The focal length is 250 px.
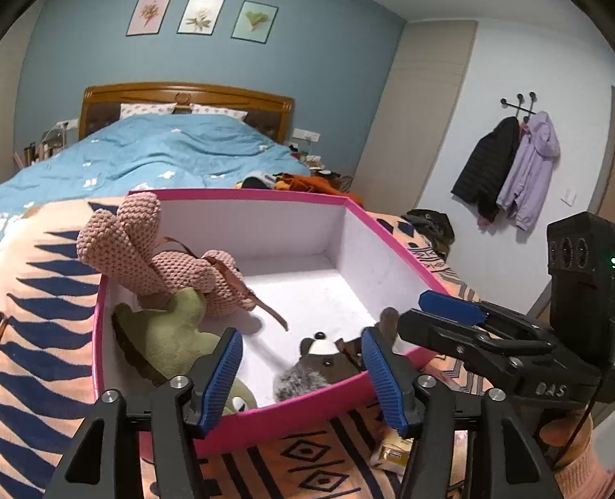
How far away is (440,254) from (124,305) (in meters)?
1.70

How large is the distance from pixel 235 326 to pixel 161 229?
0.458 ft

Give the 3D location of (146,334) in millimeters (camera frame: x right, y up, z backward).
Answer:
(-106, -54, -134)

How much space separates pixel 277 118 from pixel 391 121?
1.01 m

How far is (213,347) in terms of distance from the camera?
155 millimetres

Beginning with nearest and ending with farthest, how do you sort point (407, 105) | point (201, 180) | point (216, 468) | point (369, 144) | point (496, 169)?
point (216, 468) < point (201, 180) < point (496, 169) < point (407, 105) < point (369, 144)

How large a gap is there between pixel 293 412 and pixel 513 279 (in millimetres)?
1575

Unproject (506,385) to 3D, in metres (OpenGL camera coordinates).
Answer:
(0.086, -0.055, -0.071)

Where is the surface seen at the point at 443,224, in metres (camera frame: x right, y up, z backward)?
(0.874, 0.176, -1.465)

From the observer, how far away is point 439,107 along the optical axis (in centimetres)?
153.2

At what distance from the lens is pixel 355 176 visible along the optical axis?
2.50 m

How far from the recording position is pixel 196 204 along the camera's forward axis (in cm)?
26.4

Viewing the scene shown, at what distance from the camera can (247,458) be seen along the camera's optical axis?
0.14m

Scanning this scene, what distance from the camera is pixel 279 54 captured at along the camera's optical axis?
1.61 m

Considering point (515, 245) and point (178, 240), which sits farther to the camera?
point (515, 245)

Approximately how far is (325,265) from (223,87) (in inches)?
74.39

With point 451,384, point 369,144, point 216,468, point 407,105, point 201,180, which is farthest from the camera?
point 369,144

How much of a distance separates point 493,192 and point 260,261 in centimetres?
138.0

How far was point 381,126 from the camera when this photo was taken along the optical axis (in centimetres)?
212.8

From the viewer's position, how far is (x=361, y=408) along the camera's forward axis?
20.6cm

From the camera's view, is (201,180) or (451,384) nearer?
(451,384)

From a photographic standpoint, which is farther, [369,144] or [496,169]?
[369,144]

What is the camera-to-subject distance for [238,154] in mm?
1388
